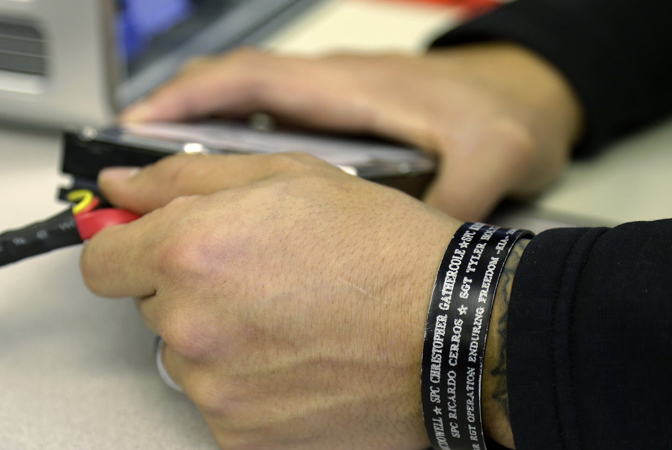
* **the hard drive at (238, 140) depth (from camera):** 0.383 meters.
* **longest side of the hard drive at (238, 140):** 0.135 meters.
